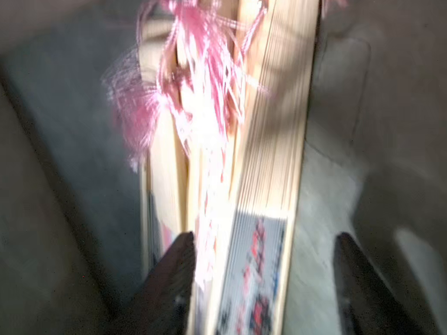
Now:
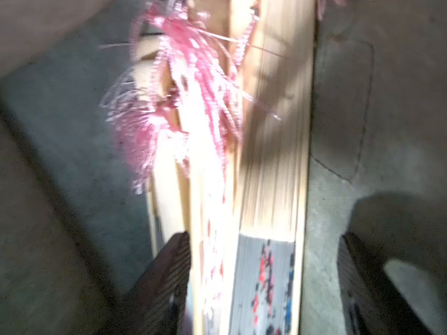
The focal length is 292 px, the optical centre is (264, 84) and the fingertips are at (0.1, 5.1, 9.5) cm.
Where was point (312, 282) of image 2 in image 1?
[301, 255]
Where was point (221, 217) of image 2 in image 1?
[219, 195]
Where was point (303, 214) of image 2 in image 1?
[296, 194]
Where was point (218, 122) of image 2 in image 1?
[223, 104]
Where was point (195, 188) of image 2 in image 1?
[194, 166]
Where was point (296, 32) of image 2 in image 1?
[301, 26]
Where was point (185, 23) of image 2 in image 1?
[197, 9]
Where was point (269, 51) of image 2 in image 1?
[274, 42]
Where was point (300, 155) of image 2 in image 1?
[296, 140]
